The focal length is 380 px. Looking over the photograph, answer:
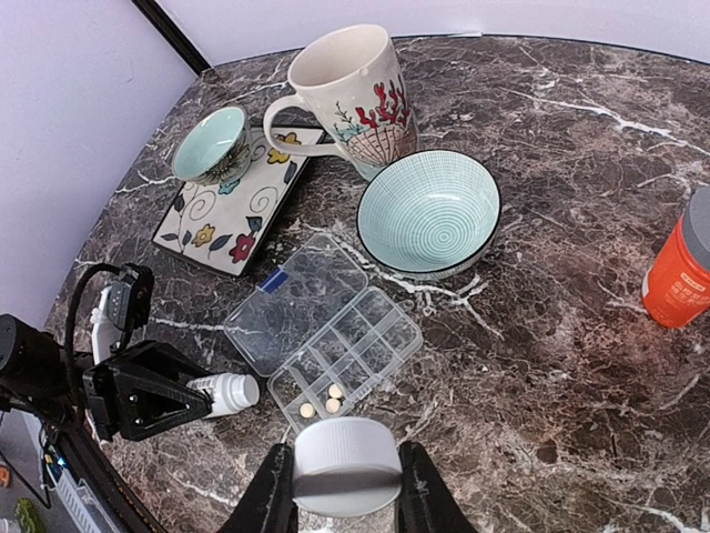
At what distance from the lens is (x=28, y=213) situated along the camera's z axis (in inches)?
22.04

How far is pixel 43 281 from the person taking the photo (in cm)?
61.3

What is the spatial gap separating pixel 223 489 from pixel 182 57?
2.912ft

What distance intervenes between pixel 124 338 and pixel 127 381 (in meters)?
0.048

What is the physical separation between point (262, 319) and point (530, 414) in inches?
10.13

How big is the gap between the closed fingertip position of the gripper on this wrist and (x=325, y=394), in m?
0.217

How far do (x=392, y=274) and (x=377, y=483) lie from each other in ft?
0.848

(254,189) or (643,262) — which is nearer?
(643,262)

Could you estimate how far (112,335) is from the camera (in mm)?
284

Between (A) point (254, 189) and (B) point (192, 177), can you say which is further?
(A) point (254, 189)

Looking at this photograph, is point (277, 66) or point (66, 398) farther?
point (277, 66)

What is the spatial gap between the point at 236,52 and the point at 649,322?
2.802 feet

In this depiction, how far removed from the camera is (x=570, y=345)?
24.1cm

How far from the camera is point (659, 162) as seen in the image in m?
0.261

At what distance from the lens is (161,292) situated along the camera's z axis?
45.6 cm

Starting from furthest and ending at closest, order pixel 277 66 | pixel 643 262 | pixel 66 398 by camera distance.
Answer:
1. pixel 277 66
2. pixel 66 398
3. pixel 643 262

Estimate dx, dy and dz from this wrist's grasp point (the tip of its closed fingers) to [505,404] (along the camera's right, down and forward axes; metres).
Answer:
(0.115, 0.047, 0.151)

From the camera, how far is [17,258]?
1.828 ft

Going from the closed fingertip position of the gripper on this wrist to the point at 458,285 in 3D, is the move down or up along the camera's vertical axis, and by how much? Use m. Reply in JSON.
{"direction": "up", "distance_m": 0.037}

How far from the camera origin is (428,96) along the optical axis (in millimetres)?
416

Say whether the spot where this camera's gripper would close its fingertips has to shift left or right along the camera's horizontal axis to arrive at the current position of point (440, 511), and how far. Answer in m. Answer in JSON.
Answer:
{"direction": "right", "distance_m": 0.018}

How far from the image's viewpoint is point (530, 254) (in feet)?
0.934

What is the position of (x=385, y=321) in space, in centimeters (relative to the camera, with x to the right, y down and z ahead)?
(3.4, 4.5, 31.3)

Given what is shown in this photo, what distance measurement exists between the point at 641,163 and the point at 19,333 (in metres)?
0.564

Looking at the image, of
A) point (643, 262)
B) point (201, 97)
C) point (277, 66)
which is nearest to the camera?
point (643, 262)

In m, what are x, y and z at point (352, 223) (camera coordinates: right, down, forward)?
(0.008, -0.043, 0.375)

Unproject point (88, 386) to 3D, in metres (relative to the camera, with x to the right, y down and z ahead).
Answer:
(-0.206, 0.096, 0.248)
